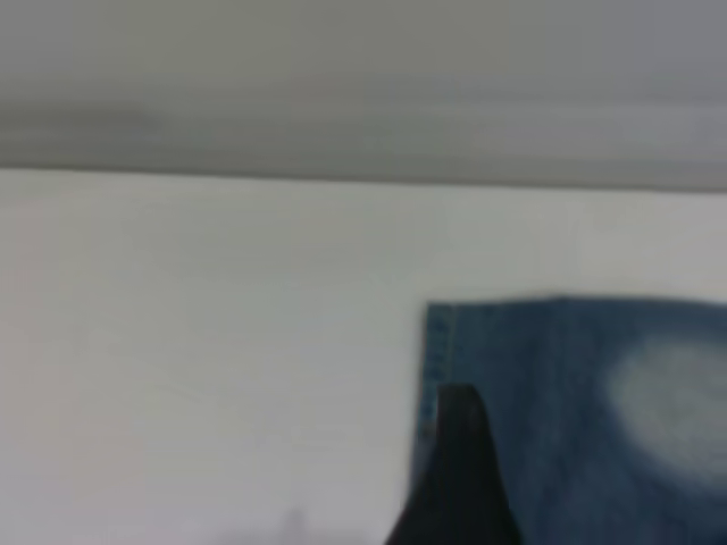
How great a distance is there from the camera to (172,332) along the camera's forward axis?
0.458 m

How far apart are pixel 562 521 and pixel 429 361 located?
0.126 meters

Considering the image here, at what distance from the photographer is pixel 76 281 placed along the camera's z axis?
46.9 centimetres

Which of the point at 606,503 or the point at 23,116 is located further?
the point at 23,116

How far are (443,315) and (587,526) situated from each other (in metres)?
0.158

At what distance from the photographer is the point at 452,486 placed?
0.091m

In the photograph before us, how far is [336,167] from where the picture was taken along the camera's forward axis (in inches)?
22.77

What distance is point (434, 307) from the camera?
0.480m

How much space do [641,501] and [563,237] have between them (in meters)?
0.190

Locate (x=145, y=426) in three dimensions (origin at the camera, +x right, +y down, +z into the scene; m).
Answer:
(-0.138, 0.090, 0.430)

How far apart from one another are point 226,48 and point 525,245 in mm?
250

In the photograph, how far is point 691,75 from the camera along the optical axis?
1.609 feet

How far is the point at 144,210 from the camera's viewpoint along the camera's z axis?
498 millimetres

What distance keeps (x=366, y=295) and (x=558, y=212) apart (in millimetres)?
162

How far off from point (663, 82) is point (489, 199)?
0.145 m

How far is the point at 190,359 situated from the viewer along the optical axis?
0.451 metres

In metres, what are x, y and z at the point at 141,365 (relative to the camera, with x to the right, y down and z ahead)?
(-0.147, 0.054, 0.447)

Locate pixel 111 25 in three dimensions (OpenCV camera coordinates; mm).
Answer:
(-166, -164, 450)

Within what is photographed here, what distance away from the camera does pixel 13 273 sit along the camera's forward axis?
18.42 inches
